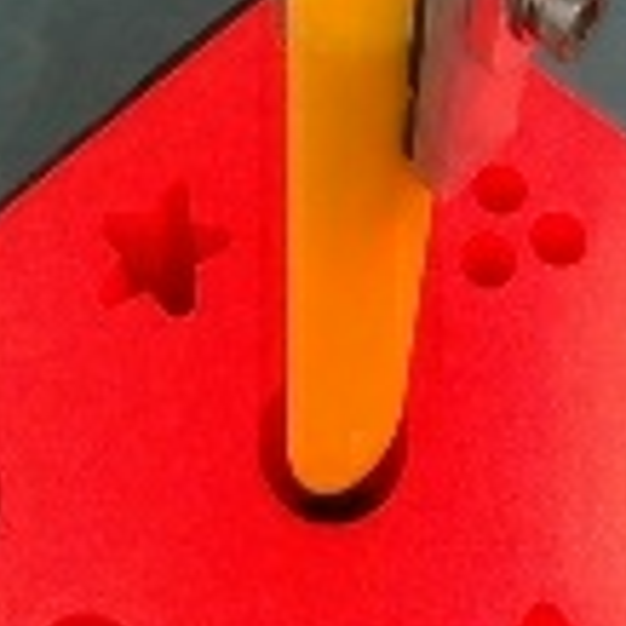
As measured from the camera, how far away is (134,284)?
265 millimetres

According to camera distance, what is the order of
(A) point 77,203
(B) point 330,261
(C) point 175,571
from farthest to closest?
(A) point 77,203, (C) point 175,571, (B) point 330,261

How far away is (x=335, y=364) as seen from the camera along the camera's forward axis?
177 mm

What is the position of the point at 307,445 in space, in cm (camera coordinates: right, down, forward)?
(-0.1, 2.1, 19.6)

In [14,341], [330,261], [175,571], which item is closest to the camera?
[330,261]

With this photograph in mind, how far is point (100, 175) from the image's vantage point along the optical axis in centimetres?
26.0

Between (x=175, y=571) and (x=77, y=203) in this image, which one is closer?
(x=175, y=571)

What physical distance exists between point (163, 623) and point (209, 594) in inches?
0.42

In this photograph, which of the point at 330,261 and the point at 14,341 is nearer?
the point at 330,261

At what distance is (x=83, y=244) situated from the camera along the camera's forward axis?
0.248 m

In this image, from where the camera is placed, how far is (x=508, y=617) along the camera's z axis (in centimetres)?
19.2

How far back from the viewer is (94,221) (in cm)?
25.2

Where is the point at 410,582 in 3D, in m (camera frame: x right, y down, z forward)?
(0.021, 0.044, 0.198)

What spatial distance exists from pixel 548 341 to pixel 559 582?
4.8cm

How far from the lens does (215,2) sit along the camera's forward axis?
357mm

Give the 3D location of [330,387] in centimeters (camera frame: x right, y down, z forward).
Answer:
(0.4, 1.1, 18.2)

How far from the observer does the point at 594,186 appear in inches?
9.69

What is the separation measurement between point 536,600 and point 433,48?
0.109m

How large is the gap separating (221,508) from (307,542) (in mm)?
21

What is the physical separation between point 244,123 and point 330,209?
0.407ft

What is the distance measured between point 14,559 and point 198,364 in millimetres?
55

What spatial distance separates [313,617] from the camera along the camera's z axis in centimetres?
19.5

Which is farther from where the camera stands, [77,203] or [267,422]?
[77,203]
